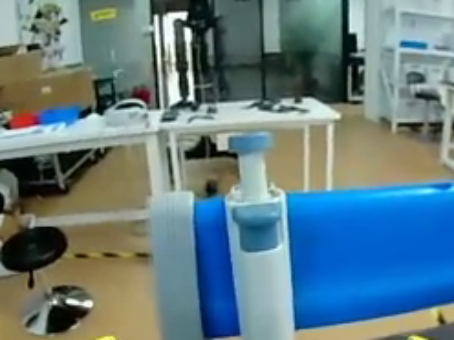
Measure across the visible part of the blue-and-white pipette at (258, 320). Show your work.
Real span ≈ 2.3 cm
Opposite edges: (239, 322), (293, 318)
Apparent span = sqrt((293 - 239)^2 + (322 - 318)^2) = 54 px
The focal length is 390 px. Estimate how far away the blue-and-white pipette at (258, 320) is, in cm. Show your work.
Depth = focal length * real span / apparent span = 390 * 2.3 / 54 = 16.6 cm
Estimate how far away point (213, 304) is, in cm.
18.4
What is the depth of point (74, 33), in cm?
470.6
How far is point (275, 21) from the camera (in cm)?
528.5
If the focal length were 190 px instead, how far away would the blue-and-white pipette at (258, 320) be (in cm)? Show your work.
Depth = focal length * real span / apparent span = 190 * 2.3 / 54 = 8.1 cm
